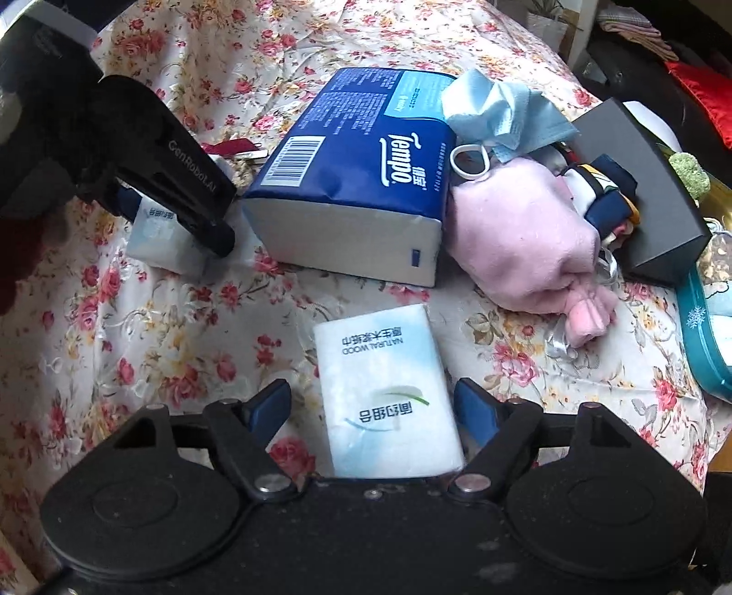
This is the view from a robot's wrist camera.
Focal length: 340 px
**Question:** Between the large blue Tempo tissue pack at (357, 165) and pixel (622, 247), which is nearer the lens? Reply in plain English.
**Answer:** The large blue Tempo tissue pack at (357, 165) is nearer.

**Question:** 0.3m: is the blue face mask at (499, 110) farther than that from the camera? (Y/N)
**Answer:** N

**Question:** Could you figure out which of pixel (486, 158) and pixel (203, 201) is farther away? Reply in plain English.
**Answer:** Pixel (486, 158), it's more distant.

